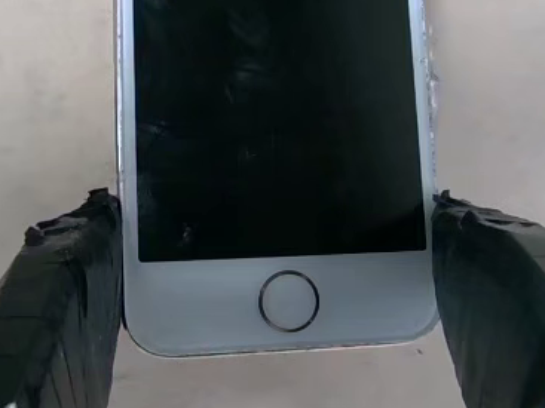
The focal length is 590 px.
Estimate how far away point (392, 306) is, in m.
0.098
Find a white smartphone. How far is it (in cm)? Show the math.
Position in the image: (275, 149)
Edges: (117, 88), (426, 77)
Apparent span = √((426 − 117)² + (88 − 77)²) = 309 px
Real span ≈ 5.4 cm
Depth = focal length × real span ÷ apparent span = 590 × 5.4 ÷ 309 = 10.3 cm
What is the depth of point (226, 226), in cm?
9.9
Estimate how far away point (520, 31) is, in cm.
12.0
